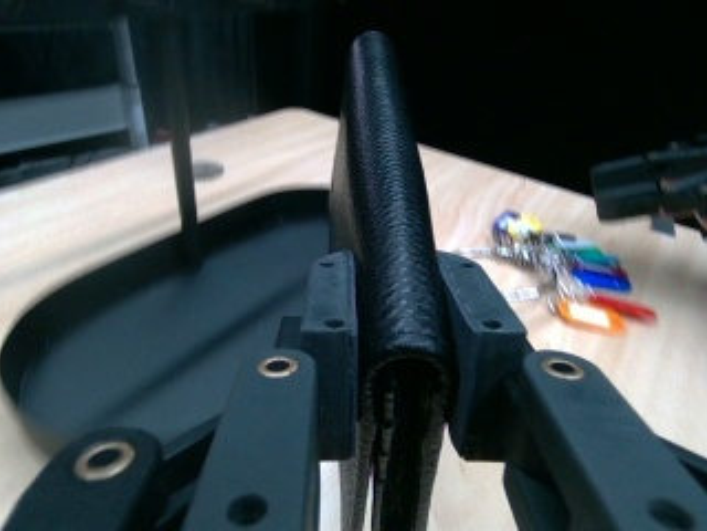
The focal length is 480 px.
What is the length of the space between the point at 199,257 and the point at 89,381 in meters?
0.12

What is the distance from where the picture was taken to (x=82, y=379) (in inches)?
10.38

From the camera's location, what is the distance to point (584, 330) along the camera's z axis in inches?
13.39

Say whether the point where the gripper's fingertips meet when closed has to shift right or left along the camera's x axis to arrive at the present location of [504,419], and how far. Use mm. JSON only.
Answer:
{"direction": "right", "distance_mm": 17}

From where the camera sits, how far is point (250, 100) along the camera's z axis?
5.357 ft

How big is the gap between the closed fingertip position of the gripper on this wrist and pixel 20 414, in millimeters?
193

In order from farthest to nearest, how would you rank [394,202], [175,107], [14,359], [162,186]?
[162,186]
[175,107]
[14,359]
[394,202]

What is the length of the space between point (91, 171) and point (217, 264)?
0.735 ft

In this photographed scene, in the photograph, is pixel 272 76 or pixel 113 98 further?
pixel 113 98

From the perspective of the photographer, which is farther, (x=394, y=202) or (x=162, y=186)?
(x=162, y=186)

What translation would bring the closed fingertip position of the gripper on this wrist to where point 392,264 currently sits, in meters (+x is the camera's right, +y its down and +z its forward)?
(0.000, -0.008, -0.018)

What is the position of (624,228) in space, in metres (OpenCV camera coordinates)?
(0.269, -0.036, 0.480)

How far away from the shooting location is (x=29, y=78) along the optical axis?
1783 mm

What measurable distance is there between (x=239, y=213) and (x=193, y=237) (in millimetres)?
57

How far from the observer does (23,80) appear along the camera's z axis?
1.77m

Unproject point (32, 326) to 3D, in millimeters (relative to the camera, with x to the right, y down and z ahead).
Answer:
(-182, 34, 265)

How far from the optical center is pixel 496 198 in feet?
1.69

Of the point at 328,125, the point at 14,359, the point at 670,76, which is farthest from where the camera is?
the point at 670,76

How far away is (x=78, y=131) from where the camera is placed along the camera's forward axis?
1.74 meters

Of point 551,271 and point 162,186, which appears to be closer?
point 551,271

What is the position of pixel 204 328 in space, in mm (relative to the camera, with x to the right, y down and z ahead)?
(-96, 40, 307)

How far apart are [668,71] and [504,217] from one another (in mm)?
650

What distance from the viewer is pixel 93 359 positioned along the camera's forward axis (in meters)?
0.28

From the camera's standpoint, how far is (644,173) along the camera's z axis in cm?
38.1

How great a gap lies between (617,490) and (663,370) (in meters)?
0.32

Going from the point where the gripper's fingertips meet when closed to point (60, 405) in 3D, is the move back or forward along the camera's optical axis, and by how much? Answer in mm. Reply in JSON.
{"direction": "forward", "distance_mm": 134}

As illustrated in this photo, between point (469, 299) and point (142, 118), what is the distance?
1943mm
